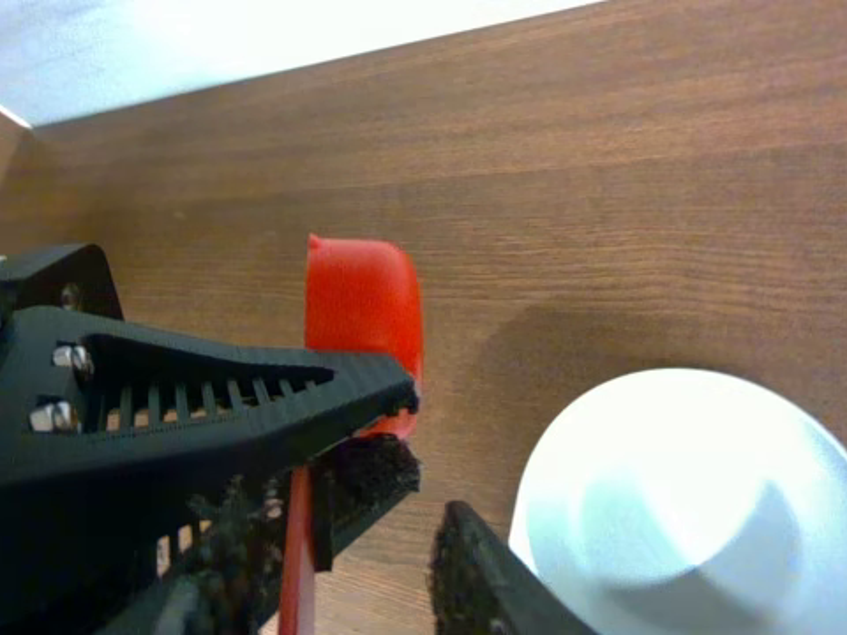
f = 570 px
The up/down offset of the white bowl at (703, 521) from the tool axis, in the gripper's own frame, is 11 centimeters down.
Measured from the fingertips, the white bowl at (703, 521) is 22 centimeters away.
